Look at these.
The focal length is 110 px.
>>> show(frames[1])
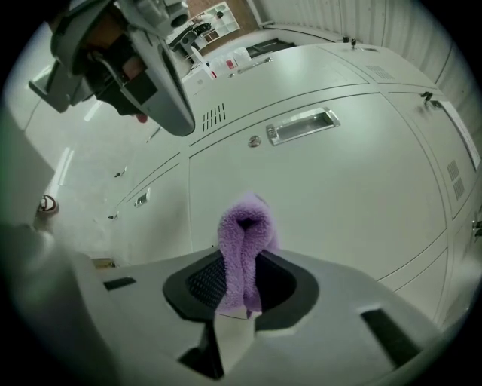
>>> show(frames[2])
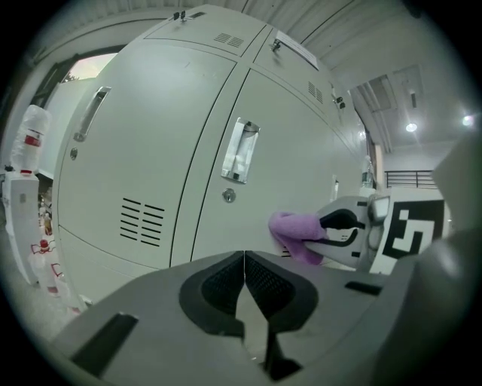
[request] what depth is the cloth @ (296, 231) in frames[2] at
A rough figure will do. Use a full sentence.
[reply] The z-distance from the camera to the cloth @ (296, 231) in frames[2] is 16 cm.
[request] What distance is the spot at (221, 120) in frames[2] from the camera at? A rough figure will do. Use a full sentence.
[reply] The spot at (221, 120) in frames[2] is at a depth of 16 cm.
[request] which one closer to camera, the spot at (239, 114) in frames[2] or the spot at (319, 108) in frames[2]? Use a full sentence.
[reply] Of the spot at (239, 114) in frames[2] and the spot at (319, 108) in frames[2], nearest the camera position is the spot at (239, 114) in frames[2].
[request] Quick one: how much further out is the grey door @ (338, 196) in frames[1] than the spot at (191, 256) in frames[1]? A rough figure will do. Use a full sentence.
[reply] The distance from the camera to the grey door @ (338, 196) in frames[1] exceeds that to the spot at (191, 256) in frames[1] by 3 cm.
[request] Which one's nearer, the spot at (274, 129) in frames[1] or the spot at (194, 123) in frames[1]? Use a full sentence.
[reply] Between the spot at (274, 129) in frames[1] and the spot at (194, 123) in frames[1], the lens is nearest to the spot at (194, 123) in frames[1].
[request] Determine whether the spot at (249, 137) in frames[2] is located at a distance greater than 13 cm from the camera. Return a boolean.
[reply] true
